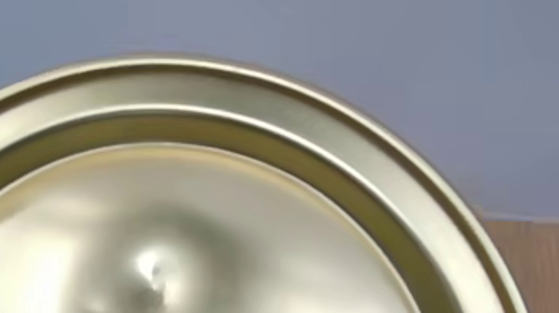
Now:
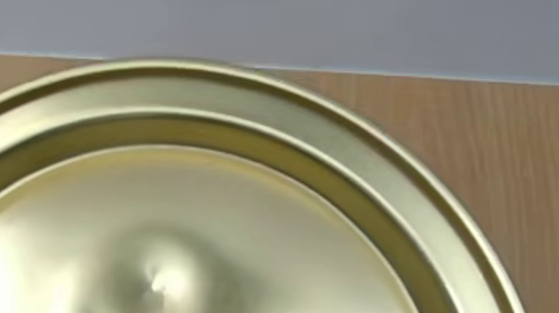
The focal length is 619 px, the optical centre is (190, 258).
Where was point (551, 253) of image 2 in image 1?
out of view
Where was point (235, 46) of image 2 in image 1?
hidden
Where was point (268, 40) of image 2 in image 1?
hidden
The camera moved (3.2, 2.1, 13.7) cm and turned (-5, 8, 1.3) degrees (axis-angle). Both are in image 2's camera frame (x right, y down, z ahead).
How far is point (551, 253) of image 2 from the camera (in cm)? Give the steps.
Match in image 1: out of view, so can't triangulate
Estimated depth ≈ 26.7 cm
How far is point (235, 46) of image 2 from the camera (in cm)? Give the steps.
Match in image 1: hidden, so can't triangulate
Estimated depth ≈ 32.3 cm
